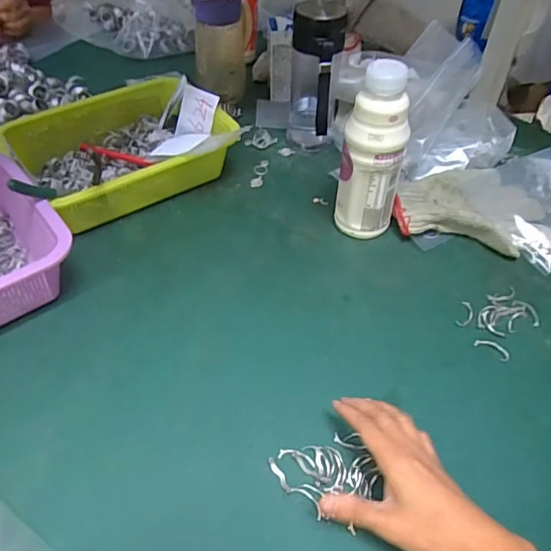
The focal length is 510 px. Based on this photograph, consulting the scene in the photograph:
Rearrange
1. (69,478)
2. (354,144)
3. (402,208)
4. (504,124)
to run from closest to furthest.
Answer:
1. (69,478)
2. (354,144)
3. (402,208)
4. (504,124)

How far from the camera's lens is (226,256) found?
1.924ft

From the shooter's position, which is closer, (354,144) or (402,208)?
(354,144)

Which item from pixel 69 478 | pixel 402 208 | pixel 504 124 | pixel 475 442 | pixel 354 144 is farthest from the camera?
pixel 504 124

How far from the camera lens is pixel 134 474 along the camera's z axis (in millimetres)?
409

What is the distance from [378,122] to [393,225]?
152 millimetres

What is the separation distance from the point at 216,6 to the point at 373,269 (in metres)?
0.427

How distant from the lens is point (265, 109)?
80.3 cm

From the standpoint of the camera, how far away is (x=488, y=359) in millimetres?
495

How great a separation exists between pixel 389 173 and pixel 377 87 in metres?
0.092

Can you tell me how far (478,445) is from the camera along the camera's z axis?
1.451 ft

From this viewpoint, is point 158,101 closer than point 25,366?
No

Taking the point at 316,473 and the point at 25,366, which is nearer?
the point at 316,473

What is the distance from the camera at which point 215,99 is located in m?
0.657

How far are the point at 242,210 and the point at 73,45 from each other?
1.810 ft

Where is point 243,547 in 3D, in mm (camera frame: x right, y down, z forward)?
(-24, 204, 375)

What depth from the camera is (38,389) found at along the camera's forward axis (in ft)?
1.501

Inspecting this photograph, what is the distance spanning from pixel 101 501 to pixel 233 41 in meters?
0.633

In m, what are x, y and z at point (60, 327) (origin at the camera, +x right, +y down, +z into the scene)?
(-0.219, 0.053, 0.509)

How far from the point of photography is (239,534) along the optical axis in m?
0.381

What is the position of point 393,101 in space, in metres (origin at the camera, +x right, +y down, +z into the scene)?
(0.115, -0.170, 0.504)

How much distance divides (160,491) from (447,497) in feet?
0.714

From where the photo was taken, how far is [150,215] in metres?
0.630
